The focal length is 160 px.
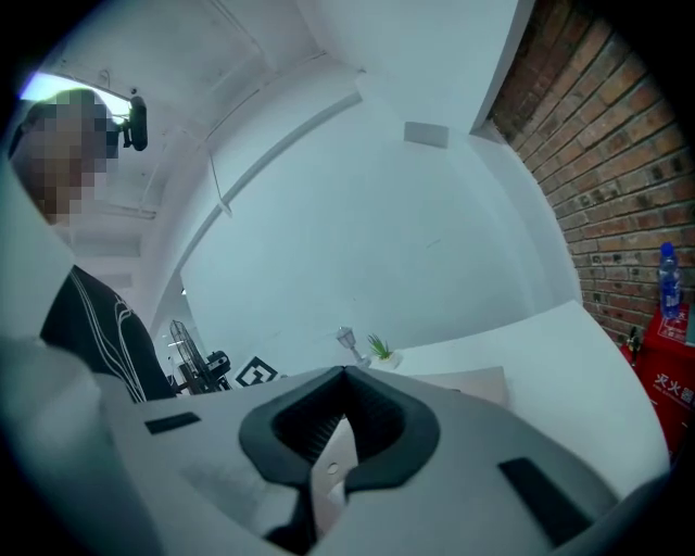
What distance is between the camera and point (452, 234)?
2.195 ft

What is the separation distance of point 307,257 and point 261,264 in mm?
333

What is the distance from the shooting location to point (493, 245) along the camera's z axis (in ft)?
2.01

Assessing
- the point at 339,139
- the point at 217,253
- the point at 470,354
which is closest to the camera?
the point at 470,354

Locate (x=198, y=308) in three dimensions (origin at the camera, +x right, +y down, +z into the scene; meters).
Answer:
(-1.363, 0.268, 1.173)

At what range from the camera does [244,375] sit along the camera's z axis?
0.21 metres

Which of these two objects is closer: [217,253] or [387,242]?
[387,242]

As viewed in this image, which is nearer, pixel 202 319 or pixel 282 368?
pixel 282 368

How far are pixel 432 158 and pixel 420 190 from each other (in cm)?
20.6

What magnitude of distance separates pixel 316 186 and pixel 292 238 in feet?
1.05

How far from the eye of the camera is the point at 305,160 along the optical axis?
0.84 metres

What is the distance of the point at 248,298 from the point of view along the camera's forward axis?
0.98 metres

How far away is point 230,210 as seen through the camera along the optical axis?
100.7 centimetres

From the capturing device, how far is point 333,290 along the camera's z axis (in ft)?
2.71

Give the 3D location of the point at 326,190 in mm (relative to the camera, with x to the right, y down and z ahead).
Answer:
(-118, -477, 814)

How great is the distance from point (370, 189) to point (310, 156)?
447 millimetres

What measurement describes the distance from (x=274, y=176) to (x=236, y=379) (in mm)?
1112

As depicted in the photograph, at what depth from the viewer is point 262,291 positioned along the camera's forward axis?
94.7cm

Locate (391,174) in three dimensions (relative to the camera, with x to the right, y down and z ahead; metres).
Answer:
(0.215, -0.526, 0.725)

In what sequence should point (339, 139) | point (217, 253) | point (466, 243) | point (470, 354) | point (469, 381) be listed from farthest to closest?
point (217, 253)
point (339, 139)
point (466, 243)
point (470, 354)
point (469, 381)

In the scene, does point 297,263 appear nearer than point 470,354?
No

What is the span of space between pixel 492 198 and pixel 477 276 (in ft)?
1.20

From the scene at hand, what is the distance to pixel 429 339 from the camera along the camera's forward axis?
28.15 inches
